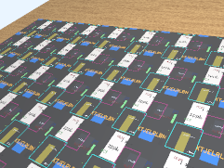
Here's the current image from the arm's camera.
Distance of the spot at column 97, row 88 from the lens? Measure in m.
~0.687 metres
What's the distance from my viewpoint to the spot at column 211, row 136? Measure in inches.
~15.4 inches
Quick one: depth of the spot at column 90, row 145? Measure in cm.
~51.0 centimetres
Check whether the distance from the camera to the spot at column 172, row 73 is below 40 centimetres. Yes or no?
No
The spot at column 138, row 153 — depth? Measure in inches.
~17.1 inches
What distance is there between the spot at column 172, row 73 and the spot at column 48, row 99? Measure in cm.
~45.6 centimetres
